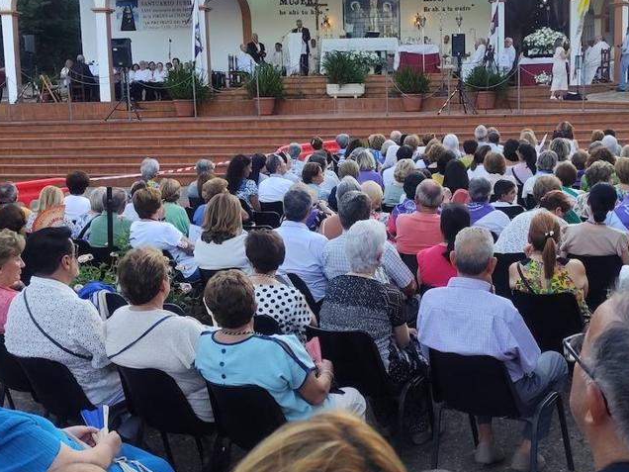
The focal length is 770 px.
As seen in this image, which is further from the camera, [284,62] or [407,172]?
[284,62]

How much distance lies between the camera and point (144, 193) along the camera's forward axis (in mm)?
5385

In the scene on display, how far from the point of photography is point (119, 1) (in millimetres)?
21143

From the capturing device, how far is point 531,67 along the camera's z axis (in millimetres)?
17671

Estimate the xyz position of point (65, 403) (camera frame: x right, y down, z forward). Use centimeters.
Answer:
(-107, 72, 366)

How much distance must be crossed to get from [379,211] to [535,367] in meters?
2.83

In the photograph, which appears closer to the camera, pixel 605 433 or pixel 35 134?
pixel 605 433

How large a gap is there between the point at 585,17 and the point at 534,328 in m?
18.6

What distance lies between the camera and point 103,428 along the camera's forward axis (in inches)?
118

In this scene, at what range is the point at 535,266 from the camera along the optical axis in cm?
388

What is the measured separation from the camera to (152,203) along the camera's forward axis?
5.47 m

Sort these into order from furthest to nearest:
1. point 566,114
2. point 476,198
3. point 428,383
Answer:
point 566,114, point 476,198, point 428,383

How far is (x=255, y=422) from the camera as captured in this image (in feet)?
10.4

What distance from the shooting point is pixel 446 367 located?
338 cm

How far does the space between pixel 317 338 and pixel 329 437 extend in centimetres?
252

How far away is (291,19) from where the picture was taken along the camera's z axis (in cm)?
2110

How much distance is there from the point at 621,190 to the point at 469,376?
3.15 m

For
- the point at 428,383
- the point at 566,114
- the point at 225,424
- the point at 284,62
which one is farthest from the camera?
the point at 284,62

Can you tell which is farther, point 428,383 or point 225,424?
point 428,383

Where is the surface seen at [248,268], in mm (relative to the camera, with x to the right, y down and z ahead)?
(-384, 190, 4797)

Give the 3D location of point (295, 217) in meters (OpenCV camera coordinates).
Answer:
(-0.11, -0.12, 4.86)

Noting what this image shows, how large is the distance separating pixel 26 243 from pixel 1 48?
26.1 m

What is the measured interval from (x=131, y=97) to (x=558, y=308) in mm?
15745
